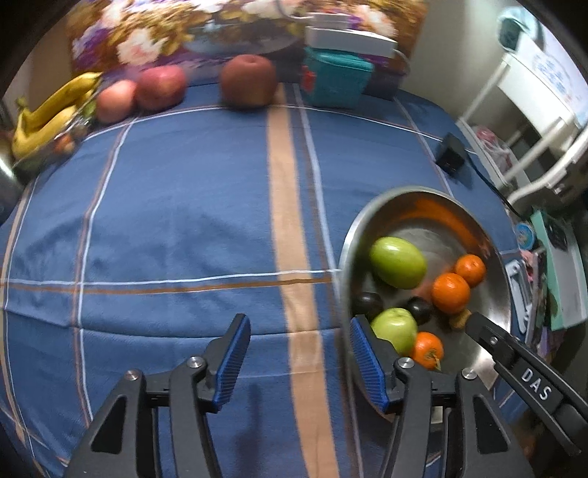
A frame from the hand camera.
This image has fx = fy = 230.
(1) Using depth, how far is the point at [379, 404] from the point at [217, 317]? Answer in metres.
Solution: 0.128 metres
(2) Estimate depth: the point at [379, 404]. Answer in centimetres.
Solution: 6.4 centimetres
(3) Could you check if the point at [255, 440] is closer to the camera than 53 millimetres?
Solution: No
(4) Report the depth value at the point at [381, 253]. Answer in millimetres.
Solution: 168 millimetres
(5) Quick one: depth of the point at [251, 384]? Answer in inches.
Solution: 5.7 inches
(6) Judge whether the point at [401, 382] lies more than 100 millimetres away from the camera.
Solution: No
